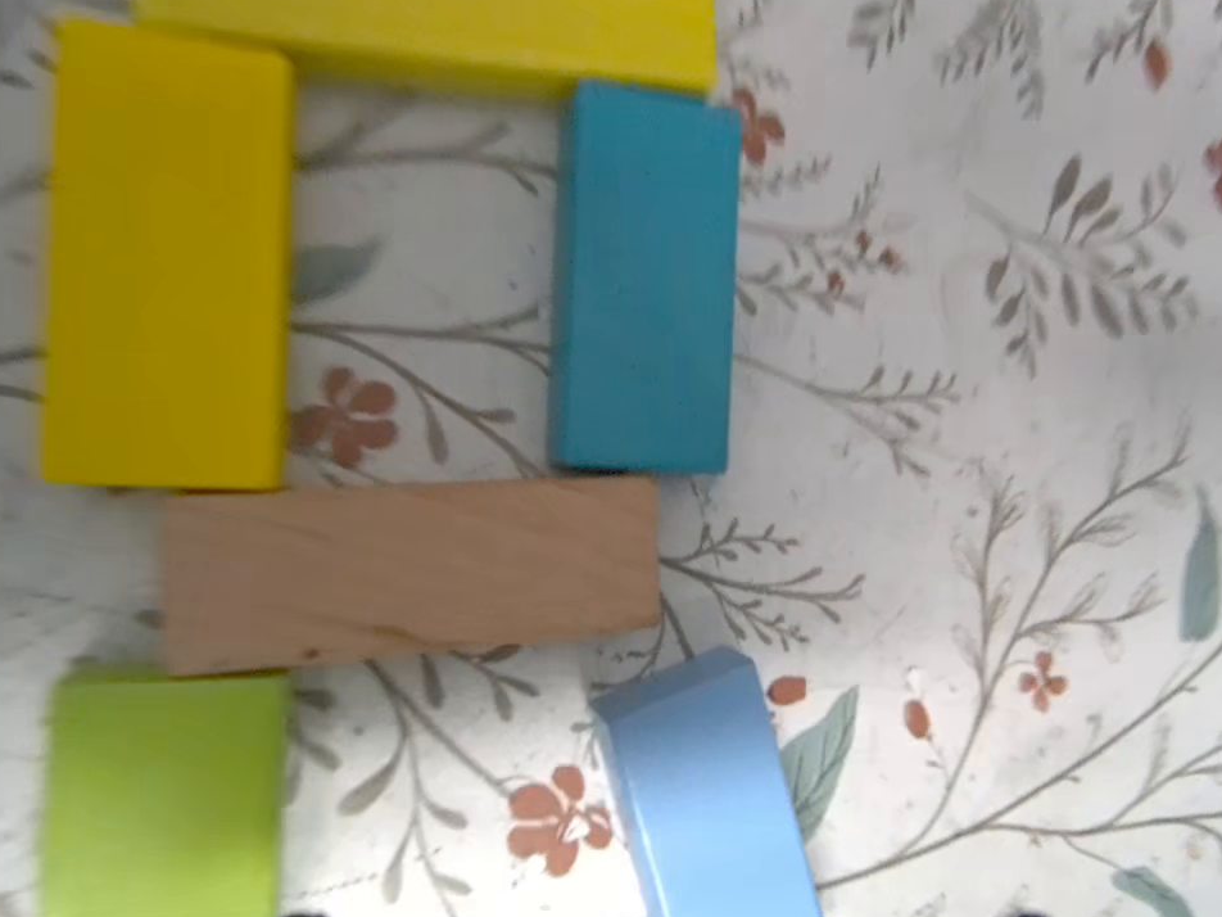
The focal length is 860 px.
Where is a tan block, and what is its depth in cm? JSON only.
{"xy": [408, 573], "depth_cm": 13.3}
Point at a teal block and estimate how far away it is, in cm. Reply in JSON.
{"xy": [643, 278], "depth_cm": 14.5}
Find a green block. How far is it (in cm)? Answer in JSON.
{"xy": [155, 871], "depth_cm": 12.1}
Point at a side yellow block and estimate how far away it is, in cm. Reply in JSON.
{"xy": [162, 258], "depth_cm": 12.1}
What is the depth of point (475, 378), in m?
0.150
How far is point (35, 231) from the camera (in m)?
0.129
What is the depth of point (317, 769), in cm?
14.2
